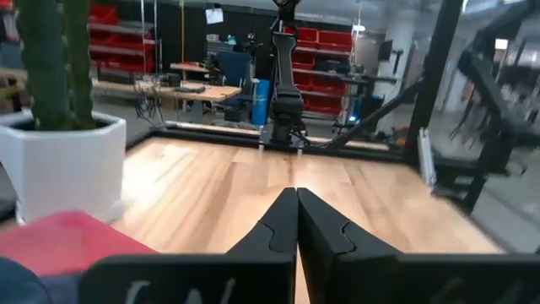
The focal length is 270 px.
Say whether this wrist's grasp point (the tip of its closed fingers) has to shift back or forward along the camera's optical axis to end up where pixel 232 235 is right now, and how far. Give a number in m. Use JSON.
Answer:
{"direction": "forward", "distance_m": 0.287}

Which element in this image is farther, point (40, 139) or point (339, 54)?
point (339, 54)

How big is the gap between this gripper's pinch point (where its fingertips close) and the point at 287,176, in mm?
511

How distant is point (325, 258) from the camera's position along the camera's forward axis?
6.7 cm

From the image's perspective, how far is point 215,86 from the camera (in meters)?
2.60

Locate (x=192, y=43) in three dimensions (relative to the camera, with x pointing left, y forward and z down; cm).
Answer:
(141.0, 482.6, -197.0)

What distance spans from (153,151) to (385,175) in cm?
57.7

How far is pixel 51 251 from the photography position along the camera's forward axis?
11.31 inches

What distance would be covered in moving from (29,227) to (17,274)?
0.09m

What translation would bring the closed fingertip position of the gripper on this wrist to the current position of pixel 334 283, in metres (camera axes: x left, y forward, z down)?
(-0.004, -0.048, 0.010)

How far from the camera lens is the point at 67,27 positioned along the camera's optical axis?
29.9 cm

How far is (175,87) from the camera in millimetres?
2200

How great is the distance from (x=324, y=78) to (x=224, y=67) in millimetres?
1835

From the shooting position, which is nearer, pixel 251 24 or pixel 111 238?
pixel 111 238

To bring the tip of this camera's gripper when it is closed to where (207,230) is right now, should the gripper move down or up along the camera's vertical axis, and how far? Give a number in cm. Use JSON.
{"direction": "down", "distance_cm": 9.3}

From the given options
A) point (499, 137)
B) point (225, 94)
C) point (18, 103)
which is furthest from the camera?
point (18, 103)

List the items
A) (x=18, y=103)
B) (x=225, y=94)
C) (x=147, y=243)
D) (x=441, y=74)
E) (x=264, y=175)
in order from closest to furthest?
(x=147, y=243)
(x=264, y=175)
(x=441, y=74)
(x=225, y=94)
(x=18, y=103)

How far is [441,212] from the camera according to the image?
1.737ft

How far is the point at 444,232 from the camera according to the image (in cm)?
46.1

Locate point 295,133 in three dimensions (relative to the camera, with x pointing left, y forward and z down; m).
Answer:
(-0.070, 0.815, -0.061)

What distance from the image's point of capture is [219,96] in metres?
2.02

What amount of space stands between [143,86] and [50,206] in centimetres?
194.4

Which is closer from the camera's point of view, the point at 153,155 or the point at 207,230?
the point at 207,230

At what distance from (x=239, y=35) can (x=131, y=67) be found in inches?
79.55

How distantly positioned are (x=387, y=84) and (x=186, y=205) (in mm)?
4590

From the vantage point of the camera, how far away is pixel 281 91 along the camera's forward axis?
0.74 metres

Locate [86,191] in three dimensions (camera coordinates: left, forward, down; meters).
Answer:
(0.238, 0.347, 0.047)
